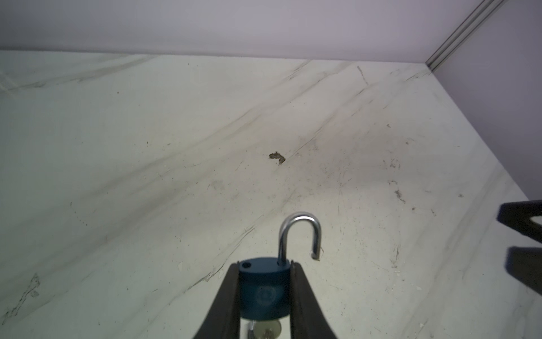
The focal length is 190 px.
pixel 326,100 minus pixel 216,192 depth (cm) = 14.6
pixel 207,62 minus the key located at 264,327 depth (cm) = 37.8
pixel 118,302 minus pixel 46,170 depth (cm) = -5.0
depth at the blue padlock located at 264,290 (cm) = 7.6
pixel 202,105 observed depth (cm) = 38.9
